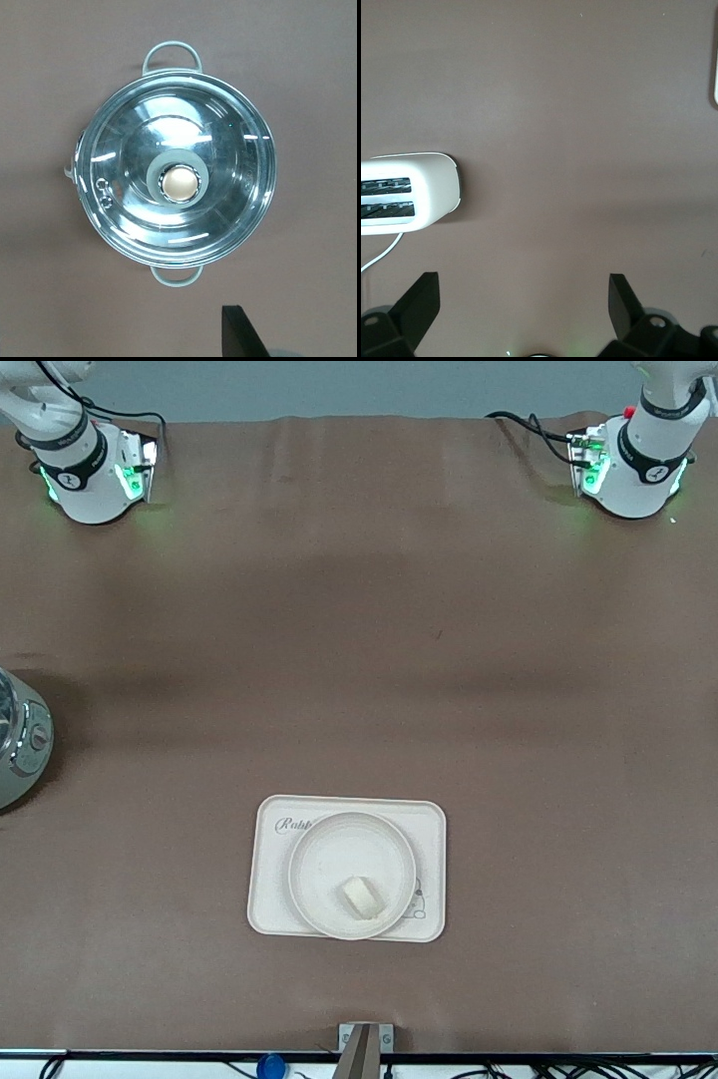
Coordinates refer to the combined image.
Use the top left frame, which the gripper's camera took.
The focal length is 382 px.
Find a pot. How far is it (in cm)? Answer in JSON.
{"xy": [173, 181], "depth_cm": 40.7}
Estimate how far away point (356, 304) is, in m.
0.621
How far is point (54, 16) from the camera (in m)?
0.546
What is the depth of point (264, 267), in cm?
61.2
